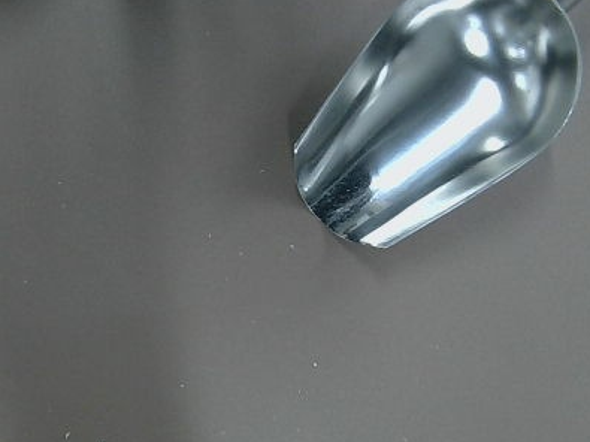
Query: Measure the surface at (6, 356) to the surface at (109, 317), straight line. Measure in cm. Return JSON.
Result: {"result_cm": 5.7}
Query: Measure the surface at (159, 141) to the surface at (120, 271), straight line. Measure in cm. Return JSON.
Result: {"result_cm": 7.1}
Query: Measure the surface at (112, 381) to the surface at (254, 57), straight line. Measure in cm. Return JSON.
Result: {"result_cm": 18.6}
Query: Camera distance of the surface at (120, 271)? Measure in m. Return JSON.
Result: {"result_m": 0.358}
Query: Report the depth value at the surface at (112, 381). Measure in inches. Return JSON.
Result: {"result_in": 14.0}
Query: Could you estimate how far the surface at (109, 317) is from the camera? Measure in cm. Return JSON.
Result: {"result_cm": 35.6}
